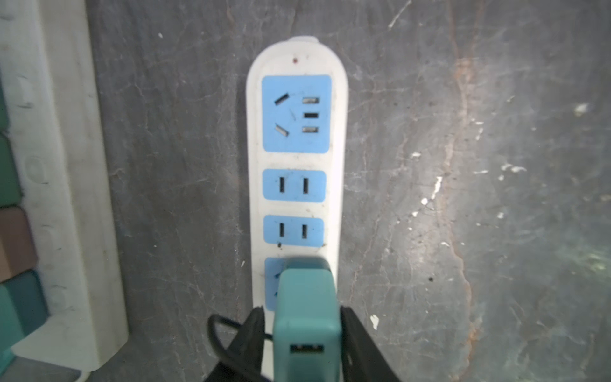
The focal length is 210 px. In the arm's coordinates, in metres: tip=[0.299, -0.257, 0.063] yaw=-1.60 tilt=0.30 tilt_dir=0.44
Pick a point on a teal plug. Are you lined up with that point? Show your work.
Teal plug: at (306, 321)
Spot straight below the gripper: (303, 313)
Offset right in the picture ≈ 0.004 m
Offset up in the picture ≈ 0.009 m (measured in the arm's xy plane; from this camera angle, the point appears below the landing spot)
Picture right, in the arm's axes = (cos(yaw), sin(yaw)) = (cos(-1.60), sin(-1.60)) = (-0.029, -1.000)
Picture up, in the arm's axes = (-sin(yaw), cos(yaw)) = (1.000, -0.029)
Move = offset right × picture right + offset up × picture up = 0.004 × (-0.029, -1.000) + 0.009 × (1.000, -0.029) = (0.009, -0.004) m
New position = tip + move = (0.299, -0.257) + (0.009, -0.004) = (0.308, -0.261) m
Length of the move = √(0.009² + (-0.004)²) = 0.010 m
Lined up (within 0.02 m)? 0.010 < 0.02, so yes
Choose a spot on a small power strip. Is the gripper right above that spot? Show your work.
Small power strip: at (298, 81)
Spot straight below the gripper: (303, 313)
Offset right in the picture ≈ -0.006 m
Offset up in the picture ≈ 0.097 m
Picture right, in the arm's axes = (cos(yaw), sin(yaw)) = (cos(-1.60), sin(-1.60)) = (-0.029, -1.000)
Picture up, in the arm's axes = (-sin(yaw), cos(yaw)) = (1.000, -0.029)
Move = offset right × picture right + offset up × picture up = -0.006 × (-0.029, -1.000) + 0.097 × (1.000, -0.029) = (0.097, 0.003) m
New position = tip + move = (0.299, -0.257) + (0.097, 0.003) = (0.396, -0.254) m
Length of the move = √(0.097² + 0.003²) = 0.097 m
Lined up (within 0.02 m)? 0.097 ≥ 0.02, so no
